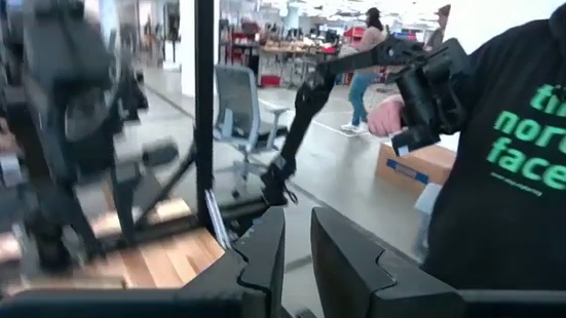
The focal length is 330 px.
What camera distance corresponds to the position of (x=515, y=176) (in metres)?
0.63

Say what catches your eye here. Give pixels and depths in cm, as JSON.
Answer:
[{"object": "black hoodie", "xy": [517, 153], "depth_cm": 62.8}]

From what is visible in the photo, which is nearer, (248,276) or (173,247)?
(248,276)

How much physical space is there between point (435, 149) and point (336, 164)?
3.152 feet

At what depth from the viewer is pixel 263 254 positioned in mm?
71

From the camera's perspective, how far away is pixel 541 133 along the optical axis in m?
0.60

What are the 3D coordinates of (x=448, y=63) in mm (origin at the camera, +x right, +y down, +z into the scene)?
(298, -174, 611)

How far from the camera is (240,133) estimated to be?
275.8 centimetres

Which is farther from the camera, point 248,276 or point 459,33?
point 459,33

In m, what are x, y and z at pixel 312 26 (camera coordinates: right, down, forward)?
(0.450, -2.034, 5.135)

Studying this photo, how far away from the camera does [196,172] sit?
851 mm

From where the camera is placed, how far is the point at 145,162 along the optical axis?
0.36 metres

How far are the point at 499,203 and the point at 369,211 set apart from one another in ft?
6.90

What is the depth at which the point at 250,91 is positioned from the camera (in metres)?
2.55

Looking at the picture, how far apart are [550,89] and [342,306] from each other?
0.72 meters

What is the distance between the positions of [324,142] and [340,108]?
167.0 centimetres

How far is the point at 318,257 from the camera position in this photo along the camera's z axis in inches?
3.72

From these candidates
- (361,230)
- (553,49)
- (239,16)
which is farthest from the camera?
(239,16)
